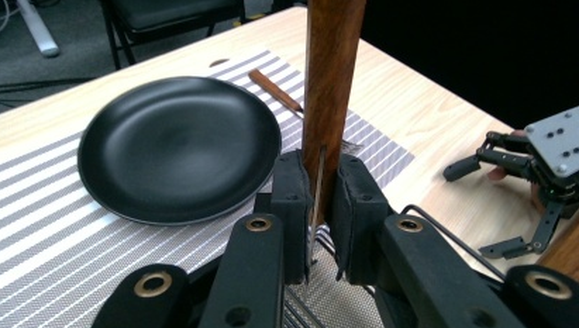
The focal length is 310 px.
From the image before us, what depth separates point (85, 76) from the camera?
1.305 m

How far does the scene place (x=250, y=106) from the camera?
0.381 meters

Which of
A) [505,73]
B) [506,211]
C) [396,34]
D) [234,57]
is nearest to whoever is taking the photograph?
[506,211]

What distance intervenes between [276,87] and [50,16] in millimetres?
1766

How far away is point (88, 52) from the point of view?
1406 mm

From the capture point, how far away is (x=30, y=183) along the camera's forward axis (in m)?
0.312

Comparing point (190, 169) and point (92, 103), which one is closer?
point (190, 169)

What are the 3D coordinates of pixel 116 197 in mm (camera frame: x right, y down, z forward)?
(-166, 32, 292)

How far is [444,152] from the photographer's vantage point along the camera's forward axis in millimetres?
397

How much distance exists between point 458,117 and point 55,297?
512 millimetres

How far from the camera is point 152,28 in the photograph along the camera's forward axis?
91.8 cm

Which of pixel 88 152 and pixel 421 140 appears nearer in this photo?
pixel 88 152

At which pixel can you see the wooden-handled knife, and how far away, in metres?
(333,79), 0.074 metres

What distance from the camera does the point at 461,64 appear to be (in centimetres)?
65.1

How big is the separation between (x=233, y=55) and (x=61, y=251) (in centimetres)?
34.5

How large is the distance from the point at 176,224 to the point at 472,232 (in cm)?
30.6

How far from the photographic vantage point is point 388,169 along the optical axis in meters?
0.371

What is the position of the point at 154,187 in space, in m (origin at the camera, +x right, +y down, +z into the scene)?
(-0.139, 0.025, 0.315)
